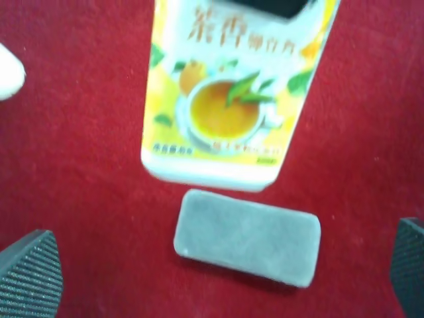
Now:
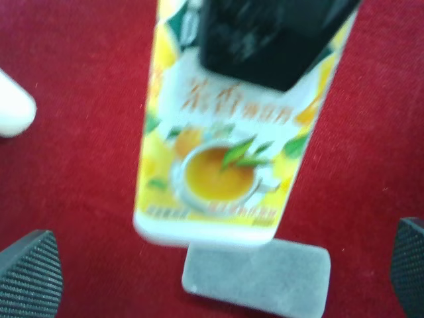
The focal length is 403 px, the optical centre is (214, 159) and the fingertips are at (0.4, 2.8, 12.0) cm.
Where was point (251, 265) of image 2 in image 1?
[242, 230]
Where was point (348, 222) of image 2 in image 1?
[339, 190]
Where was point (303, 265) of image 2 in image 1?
[293, 230]
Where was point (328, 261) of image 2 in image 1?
[319, 227]
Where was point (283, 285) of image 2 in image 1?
[273, 250]
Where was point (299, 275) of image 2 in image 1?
[290, 240]
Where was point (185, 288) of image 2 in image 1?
[177, 251]
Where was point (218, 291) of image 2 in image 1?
[209, 255]
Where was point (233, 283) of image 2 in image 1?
[224, 247]
